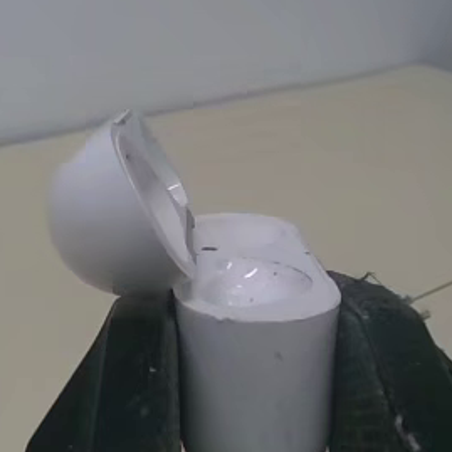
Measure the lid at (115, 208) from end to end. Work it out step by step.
Real span ~ 2.0 cm
Endpoints: (80, 150), (164, 290)
Apparent span = sqrt((164 - 80)**2 + (290 - 150)**2) = 163 px
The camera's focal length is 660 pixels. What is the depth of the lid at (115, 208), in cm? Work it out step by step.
Depth = focal length * real span / apparent span = 660 * 2.0 / 163 = 8.1 cm
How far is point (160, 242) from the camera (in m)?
0.079
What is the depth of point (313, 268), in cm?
8.6
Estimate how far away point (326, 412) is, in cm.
8.1
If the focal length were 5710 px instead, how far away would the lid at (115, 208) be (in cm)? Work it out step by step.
Depth = focal length * real span / apparent span = 5710 * 2.0 / 163 = 70.1 cm
